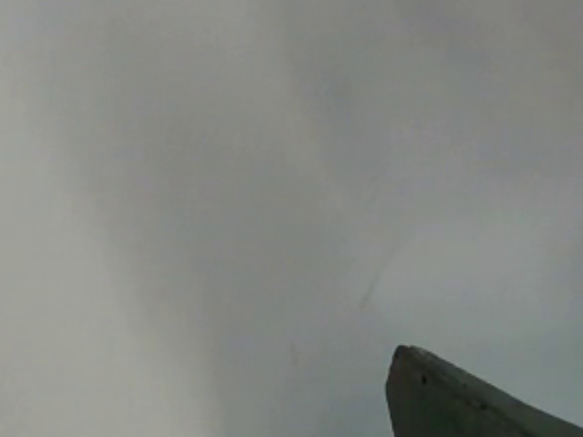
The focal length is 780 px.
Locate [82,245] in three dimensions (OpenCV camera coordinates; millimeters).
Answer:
(-105, 13, 377)

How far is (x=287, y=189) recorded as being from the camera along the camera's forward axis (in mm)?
344

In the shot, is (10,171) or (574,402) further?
(10,171)

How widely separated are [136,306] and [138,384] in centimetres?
3.9

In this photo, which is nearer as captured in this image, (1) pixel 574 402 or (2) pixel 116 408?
(1) pixel 574 402

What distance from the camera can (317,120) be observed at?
13.30 inches

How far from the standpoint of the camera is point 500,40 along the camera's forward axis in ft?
1.035

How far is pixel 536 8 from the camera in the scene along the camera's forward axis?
0.311 metres

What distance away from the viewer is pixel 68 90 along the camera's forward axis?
373mm

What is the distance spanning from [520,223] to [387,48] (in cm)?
8.7

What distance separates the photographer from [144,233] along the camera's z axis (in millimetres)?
366

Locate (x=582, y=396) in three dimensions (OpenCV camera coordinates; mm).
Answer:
(110, 69, 315)

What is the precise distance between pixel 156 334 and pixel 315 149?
0.382ft

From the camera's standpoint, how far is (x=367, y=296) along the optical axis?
0.337m

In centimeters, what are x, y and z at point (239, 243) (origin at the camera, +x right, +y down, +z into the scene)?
(-2.5, 1.1, 35.2)

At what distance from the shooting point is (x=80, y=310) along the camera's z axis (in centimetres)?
38.0

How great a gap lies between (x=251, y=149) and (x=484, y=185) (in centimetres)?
9.8

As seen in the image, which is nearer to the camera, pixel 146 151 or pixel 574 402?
pixel 574 402

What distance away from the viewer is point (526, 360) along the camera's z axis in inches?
12.62

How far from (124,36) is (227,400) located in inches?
6.97

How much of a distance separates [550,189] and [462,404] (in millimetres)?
207
